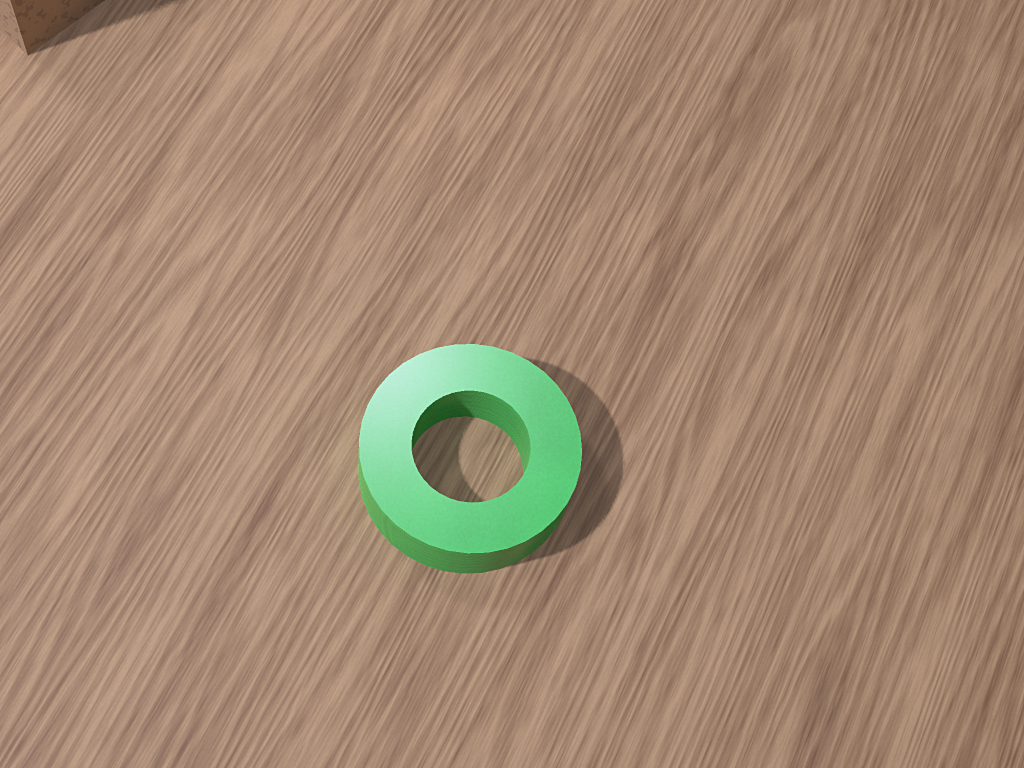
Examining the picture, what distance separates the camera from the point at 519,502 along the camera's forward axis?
40.4cm

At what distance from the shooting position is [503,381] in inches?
16.44

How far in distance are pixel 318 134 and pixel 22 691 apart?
0.183 metres

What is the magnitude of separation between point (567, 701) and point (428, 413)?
8.6 cm

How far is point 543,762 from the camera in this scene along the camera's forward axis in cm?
39.7

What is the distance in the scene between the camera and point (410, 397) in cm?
41.3

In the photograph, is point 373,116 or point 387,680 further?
point 373,116

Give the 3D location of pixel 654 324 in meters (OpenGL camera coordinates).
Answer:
(0.042, 0.017, -0.451)

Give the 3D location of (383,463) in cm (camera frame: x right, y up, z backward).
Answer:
(-3.4, -2.1, -40.5)

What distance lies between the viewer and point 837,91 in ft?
1.608

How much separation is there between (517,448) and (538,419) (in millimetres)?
19

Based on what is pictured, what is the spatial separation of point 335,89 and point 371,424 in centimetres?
12.0

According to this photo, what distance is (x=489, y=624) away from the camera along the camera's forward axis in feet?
1.346

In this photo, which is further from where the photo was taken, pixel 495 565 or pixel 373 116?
pixel 373 116

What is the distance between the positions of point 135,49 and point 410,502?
0.571ft

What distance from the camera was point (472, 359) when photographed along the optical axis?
1.375ft

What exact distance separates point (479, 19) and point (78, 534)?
0.204 m

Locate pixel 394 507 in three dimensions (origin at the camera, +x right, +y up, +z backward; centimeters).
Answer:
(-3.1, -3.2, -40.0)

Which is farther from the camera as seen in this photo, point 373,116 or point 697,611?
point 373,116

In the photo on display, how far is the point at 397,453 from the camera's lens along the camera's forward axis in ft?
1.333

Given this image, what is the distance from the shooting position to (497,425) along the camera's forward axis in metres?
0.432
